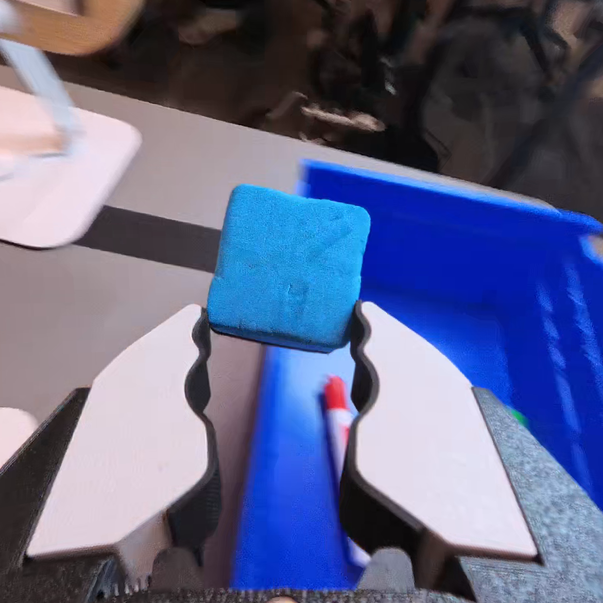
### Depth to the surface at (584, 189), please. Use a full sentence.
The depth of the surface at (584, 189) is 181.9 centimeters.

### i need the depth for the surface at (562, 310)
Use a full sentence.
Measured from the camera, the surface at (562, 310) is 30.9 centimeters away.

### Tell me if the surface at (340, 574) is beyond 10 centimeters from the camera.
Yes.

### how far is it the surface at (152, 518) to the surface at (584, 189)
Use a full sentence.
From the surface at (152, 518) to the surface at (584, 189) it is 217.3 centimeters.

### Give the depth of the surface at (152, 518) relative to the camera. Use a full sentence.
The distance between the camera and the surface at (152, 518) comes out to 6.2 centimeters.

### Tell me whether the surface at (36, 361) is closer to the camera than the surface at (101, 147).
Yes.

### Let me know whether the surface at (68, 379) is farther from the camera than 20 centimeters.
Yes.

